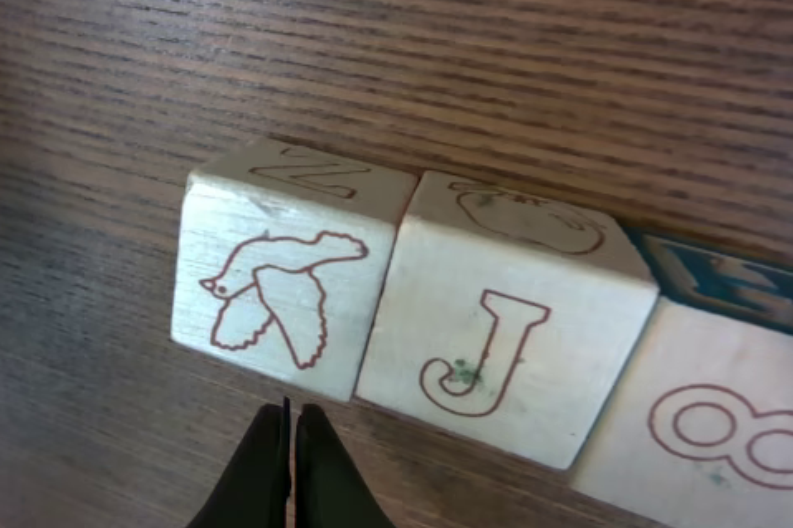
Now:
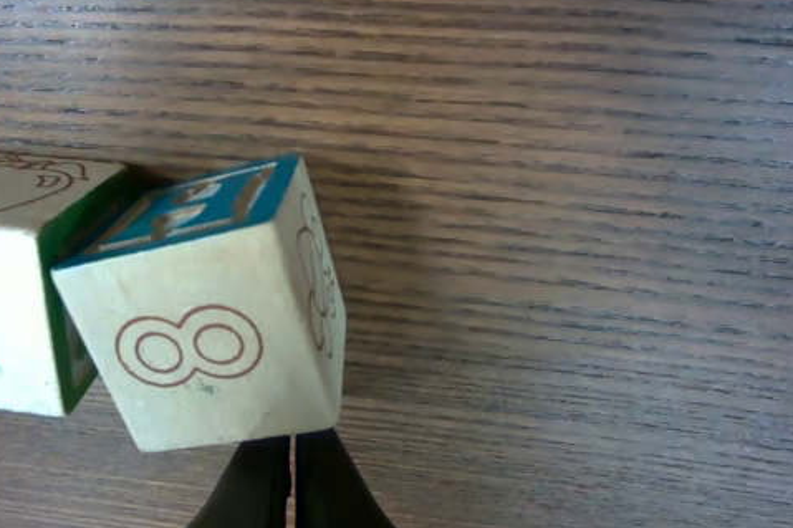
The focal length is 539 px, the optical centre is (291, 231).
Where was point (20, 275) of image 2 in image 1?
[618, 323]
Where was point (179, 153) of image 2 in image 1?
[671, 212]
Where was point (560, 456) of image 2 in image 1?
out of view
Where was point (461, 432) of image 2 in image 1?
out of view
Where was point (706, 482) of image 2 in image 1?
out of view
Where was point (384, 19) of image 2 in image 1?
out of view
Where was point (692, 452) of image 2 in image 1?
out of view
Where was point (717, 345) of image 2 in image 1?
out of view
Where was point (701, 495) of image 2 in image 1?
out of view
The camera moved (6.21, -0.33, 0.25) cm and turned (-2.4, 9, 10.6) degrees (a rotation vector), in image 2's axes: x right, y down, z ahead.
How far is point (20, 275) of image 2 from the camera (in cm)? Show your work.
Match in image 1: (618, 323)
Lens distortion: small
Corrected for the turn = (618, 323) rotated by (2.4, -9, -10.6) degrees = (519, 245)
Parallax in x = 519 - 20 = 499 px
Pixels from centre = 519 - 291 = 228 px
Depth = (focal length × move right - pixels from centre × move ahead) / parallax = (539 × 6.21 - 228 × 0.25) / 499 = (3347.19 - 57) / 499 = 3290.19 / 499 = 6.6 cm
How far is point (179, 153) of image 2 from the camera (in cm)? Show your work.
Match in image 1: (671, 212)
Lens distortion: small
Corrected for the turn = (671, 212) rotated by (2.4, -9, -10.6) degrees = (547, 136)
Parallax in x = 547 - 179 = 368 px
Pixels from centre = 547 - 291 = 256 px
Depth = (focal length × move right - pixels from centre × move ahead) / parallax = (539 × 6.21 - 256 × 0.25) / 368 = (3347.19 - 64) / 368 = 3283.19 / 368 = 8.9 cm
